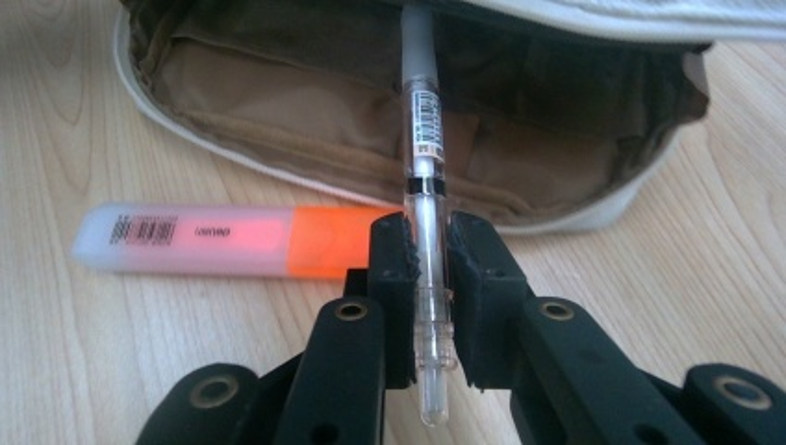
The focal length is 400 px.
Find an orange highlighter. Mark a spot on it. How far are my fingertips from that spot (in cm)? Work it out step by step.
Where the fingertips would meet: at (424, 245), depth ≈ 11.2 cm
Orange highlighter: at (230, 241), depth ≈ 13.3 cm
Ahead = object depth - fingertip depth = 13.3 - 11.2 = 2.1 cm
Right of the fingertips ≈ -6.2 cm
Down from the fingertips ≈ 0.0 cm
Total distance = sqrt(ahead^2 + right^2 + down^2) = sqrt(2.1^2 + (-6.2)^2 + 0.0^2) = 6.5 cm
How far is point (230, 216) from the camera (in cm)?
13.8
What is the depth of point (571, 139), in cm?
14.6
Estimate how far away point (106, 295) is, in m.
0.14
